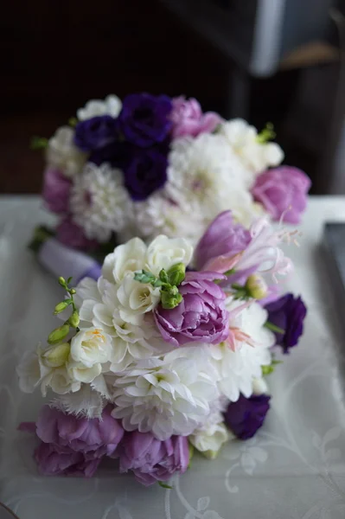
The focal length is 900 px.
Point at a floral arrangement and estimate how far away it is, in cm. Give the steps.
Pixel: (165, 351)
Opposite edges: (38, 460), (295, 237)
Size in the image = √((295 − 38)² + (460 − 237)²) = 340 px
Physical size ≈ 27.2 cm
Distance from the camera = focal length × physical size / size in the image = 900 × 27.2 / 340 = 72.0 cm
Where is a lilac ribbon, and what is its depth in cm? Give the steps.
Pixel: (67, 261)
Opposite edges: (40, 250), (100, 275)
Size in the image = √((100 − 40)² + (275 − 250)²) = 65 px
Physical size ≈ 6.9 cm
Distance from the camera = focal length × physical size / size in the image = 900 × 6.9 / 65 = 95.5 cm
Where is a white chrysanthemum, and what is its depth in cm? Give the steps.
Pixel: (167, 394)
Opposite edges: (113, 415), (215, 374)
Size in the image = √((215 − 113)² + (415 − 374)²) = 110 px
Physical size ≈ 8.6 cm
Distance from the camera = focal length × physical size / size in the image = 900 × 8.6 / 110 = 70.4 cm
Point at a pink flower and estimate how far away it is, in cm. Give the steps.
Pixel: (283, 193)
Opposite edges: (261, 173), (303, 211)
Size in the image = √((303 − 261)² + (211 − 173)²) = 57 px
Physical size ≈ 6.0 cm
Distance from the camera = focal length × physical size / size in the image = 900 × 6.0 / 57 = 94.7 cm
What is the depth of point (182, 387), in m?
0.696
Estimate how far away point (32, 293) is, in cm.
96.2
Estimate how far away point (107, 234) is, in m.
0.949
